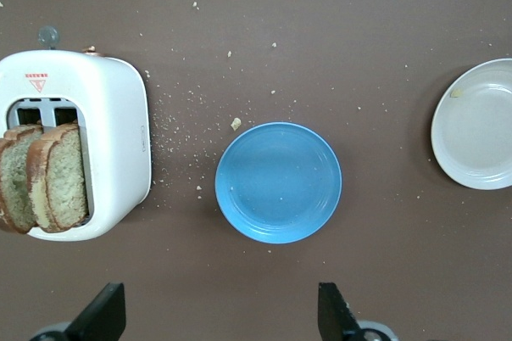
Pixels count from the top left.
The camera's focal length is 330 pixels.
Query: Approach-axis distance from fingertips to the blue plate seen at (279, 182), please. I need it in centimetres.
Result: approx. 37.2 cm
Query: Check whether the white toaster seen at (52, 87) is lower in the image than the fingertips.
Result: no
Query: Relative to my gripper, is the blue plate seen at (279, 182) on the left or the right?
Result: right
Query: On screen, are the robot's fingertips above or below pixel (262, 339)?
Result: above
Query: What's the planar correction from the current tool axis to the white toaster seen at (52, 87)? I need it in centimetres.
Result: left: 19.5 cm, then up: 12.9 cm
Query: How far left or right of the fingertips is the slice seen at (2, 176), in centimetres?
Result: left: 22.0 cm
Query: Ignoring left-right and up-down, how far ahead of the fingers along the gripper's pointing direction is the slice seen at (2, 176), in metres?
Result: approx. 0.149 m
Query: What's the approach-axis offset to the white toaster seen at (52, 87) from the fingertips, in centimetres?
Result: approx. 19.8 cm
